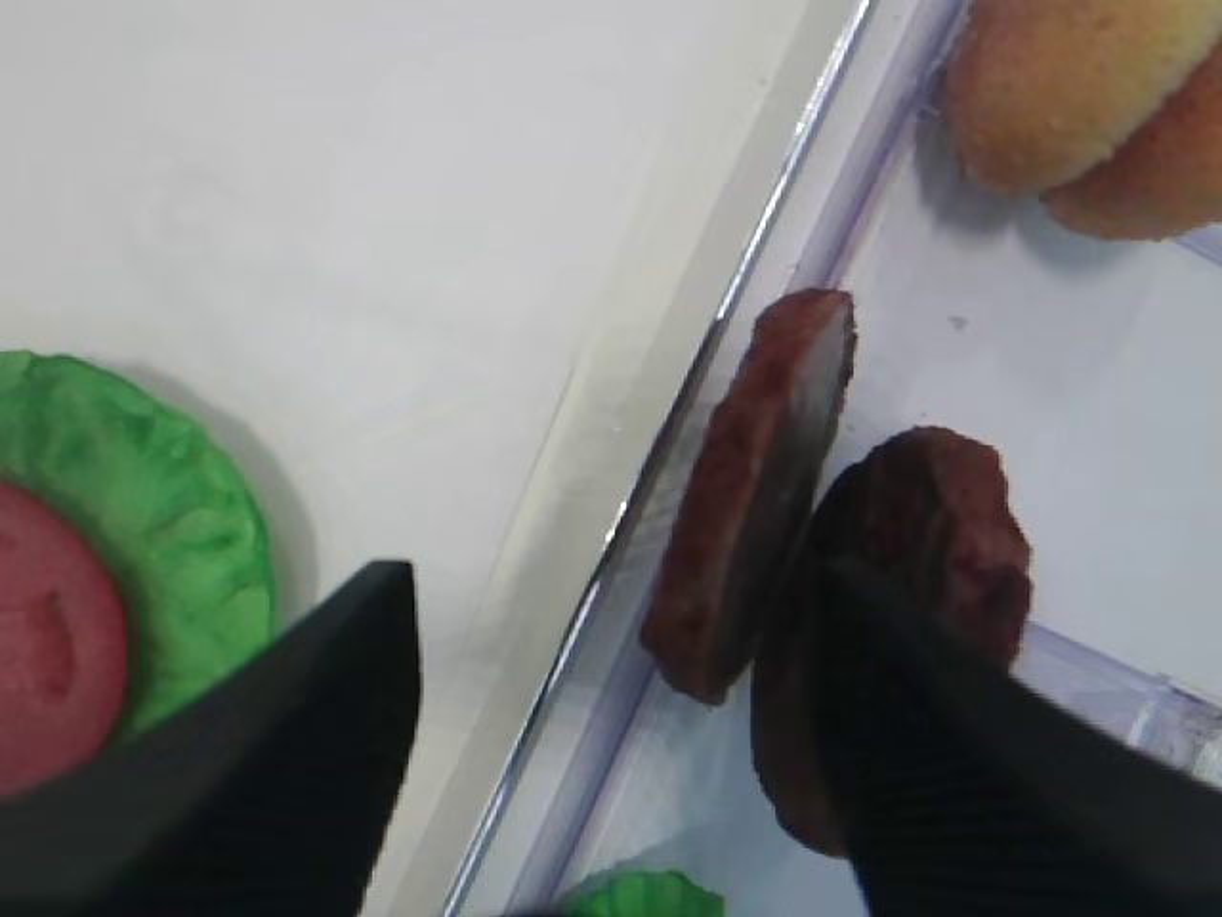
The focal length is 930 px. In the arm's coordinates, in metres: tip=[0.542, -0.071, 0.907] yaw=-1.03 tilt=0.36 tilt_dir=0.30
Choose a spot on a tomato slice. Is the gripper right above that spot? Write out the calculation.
Tomato slice: at (62, 606)
Where the gripper would land: (569, 509)
Offset right in the picture ≈ -0.109 m
Offset up in the picture ≈ -0.017 m
Picture right, in the arm's axes = (cos(yaw), sin(yaw)) = (cos(-1.03), sin(-1.03)) = (0.515, -0.857)
Picture up, in the arm's axes = (-sin(yaw), cos(yaw)) = (0.857, 0.515)
Move = offset right · picture right + offset up · picture up = -0.109 · (0.515, -0.857) + (-0.017) · (0.857, 0.515) = (-0.071, 0.085) m
Goal = tip + move = (0.542, -0.071) + (-0.071, 0.085) = (0.471, 0.014) m
Length of the move = √((-0.071)² + 0.085²) = 0.111 m
Lined up (within 0.02 m)? 0.111 ≥ 0.02, so no
